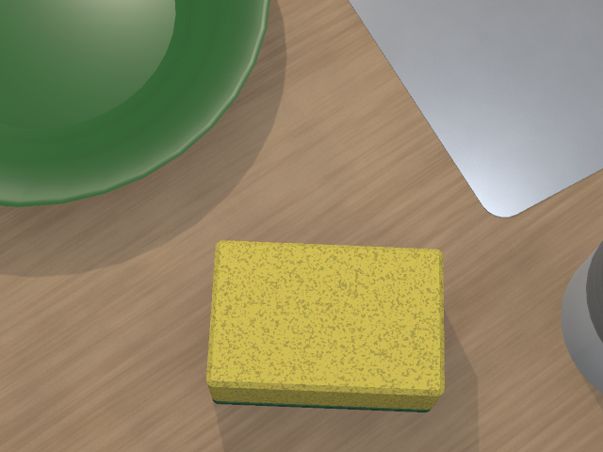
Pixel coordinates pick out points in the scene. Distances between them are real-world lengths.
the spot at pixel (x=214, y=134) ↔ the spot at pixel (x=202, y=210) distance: 4cm
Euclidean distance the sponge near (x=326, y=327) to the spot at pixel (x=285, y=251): 4cm
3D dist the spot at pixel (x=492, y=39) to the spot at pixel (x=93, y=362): 24cm
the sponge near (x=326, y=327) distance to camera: 41cm
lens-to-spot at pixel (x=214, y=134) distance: 48cm
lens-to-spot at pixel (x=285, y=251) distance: 42cm
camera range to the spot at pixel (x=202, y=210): 47cm
